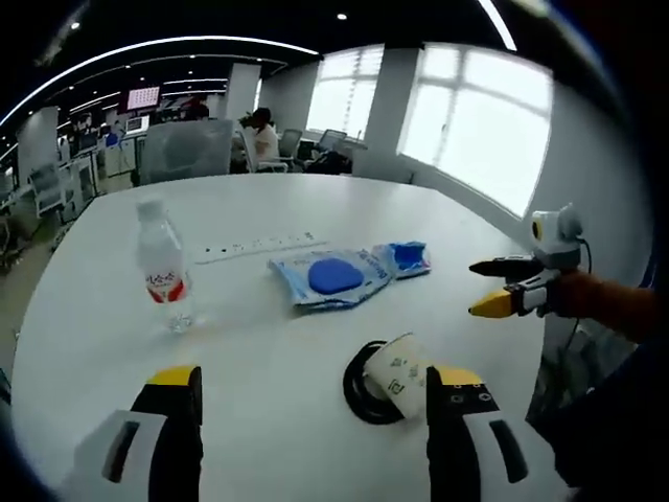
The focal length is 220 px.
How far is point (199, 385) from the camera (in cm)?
8.3
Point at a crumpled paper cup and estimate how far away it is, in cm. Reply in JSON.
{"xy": [395, 374], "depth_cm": 21.1}
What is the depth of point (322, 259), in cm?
41.7
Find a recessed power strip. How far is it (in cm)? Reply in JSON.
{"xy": [256, 248], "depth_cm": 44.0}
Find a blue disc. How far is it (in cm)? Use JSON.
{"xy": [335, 277], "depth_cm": 38.3}
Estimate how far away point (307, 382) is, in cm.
24.0
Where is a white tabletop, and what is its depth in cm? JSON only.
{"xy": [314, 345], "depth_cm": 28.5}
